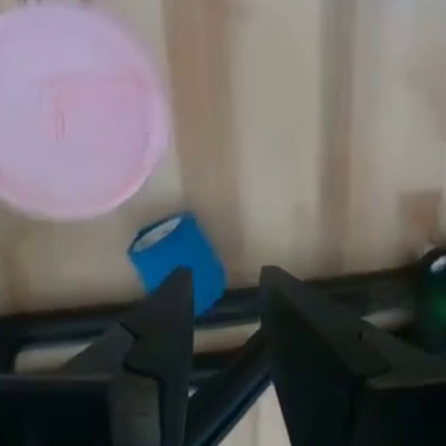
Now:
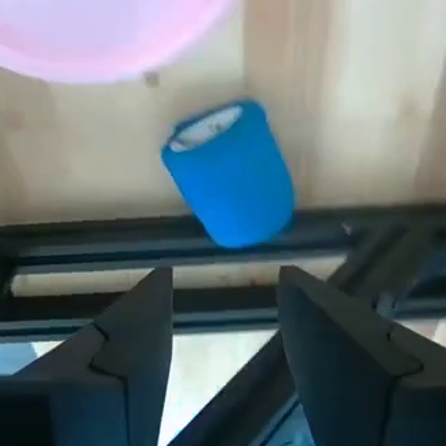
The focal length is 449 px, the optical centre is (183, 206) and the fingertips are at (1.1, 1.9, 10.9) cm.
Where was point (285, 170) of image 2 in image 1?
[214, 259]
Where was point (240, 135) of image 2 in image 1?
[180, 237]
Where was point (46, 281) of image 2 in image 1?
[43, 356]
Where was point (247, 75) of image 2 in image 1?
[184, 195]
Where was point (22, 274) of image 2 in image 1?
[26, 350]
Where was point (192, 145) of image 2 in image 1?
[148, 244]
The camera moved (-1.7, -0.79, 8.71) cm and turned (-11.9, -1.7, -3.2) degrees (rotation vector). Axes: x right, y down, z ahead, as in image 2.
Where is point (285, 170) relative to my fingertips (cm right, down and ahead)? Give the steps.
In image 1: (214, 259)
Lens distortion: small
Without the rotation = (214, 259) rotated by (11.9, 1.7, 3.2) degrees = (227, 167)
Parallax in x = 227 - 285 = -58 px
Pixels from centre = 227 - 183 = 44 px
Depth = (focal length × move right - pixels from centre × move ahead) / parallax = (449 × (-1.7) - 44 × 8.71) / (-58) = (-763.3 - 383.24) / (-58) = -1146.54 / (-58) = 19.8 cm
Right of the camera = (x - centre x) × depth / focal length = (285 - 183) × 19.8 / 449 = 4.5 cm
Down from the camera = (y - centre y) × depth / focal length = (170 - 206) × 19.8 / 449 = -1.6 cm
From the fingertips = (right, down, depth) - fingertips = (4.5, -1.6, 19.8) - (1.1, 1.9, 10.9) = (3.4, -3.5, 8.9) cm
Would closing now pinch that exact spot? no
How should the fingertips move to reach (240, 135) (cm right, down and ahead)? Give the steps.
In image 1: (180, 237)
Lens distortion: small
Without the rotation = (180, 237) rotated by (11.9, 1.7, 3.2) degrees = (194, 143)
Parallax in x = 194 - 240 = -46 px
Pixels from centre = 194 - 183 = 11 px
Depth = (focal length × move right - pixels from centre × move ahead) / parallax = (449 × (-1.7) - 11 × 8.71) / (-46) = (-763.3 - 95.81) / (-46) = -859.11 / (-46) = 18.7 cm
Right of the camera = (x - centre x) × depth / focal length = (240 - 183) × 18.7 / 449 = 2.4 cm
Down from the camera = (y - centre y) × depth / focal length = (135 - 206) × 18.7 / 449 = -3.0 cm
From the fingertips = (right, down, depth) - fingertips = (2.4, -3.0, 18.7) - (1.1, 1.9, 10.9) = (1.3, -4.9, 7.8) cm
Would closing now pinch that exact spot? no
